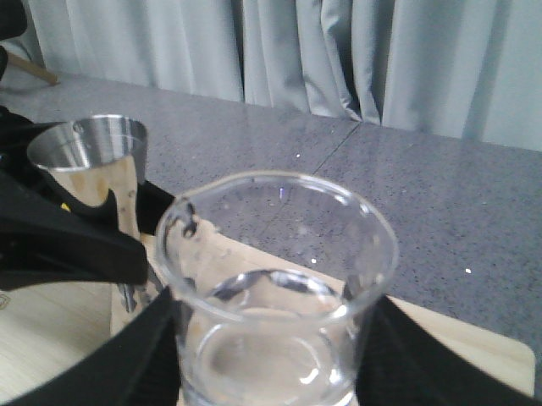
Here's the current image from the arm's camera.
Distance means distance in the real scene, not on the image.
Query: Please estimate how far pixel (131,286) lies from pixel (189,243). Roughly is fine. Spell it out.
Result: eleven centimetres
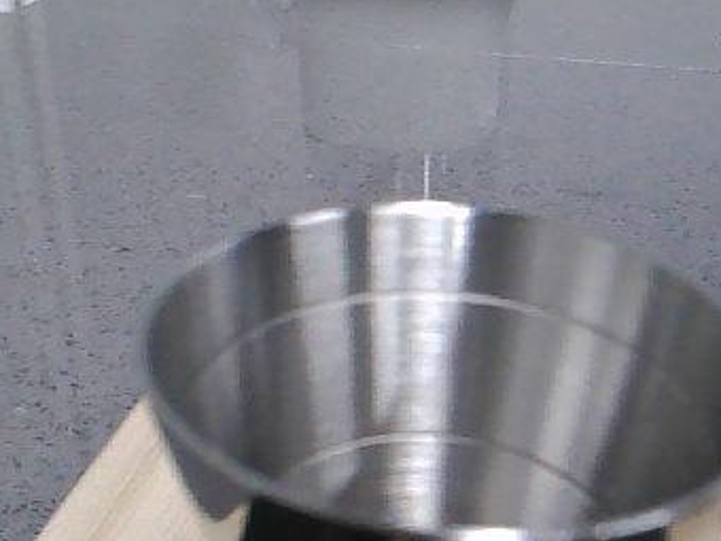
Query: Please estimate how far pixel (563,385) lies from pixel (514,117). Roughly is fine. Spell it out.
Result: fifty-four centimetres
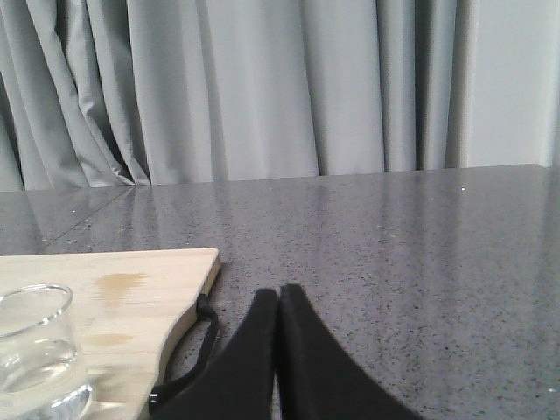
Query: Please estimate how far pixel (174,150) lies from pixel (431,16). Roughly is fine. Spell it out.
Result: forty-six centimetres
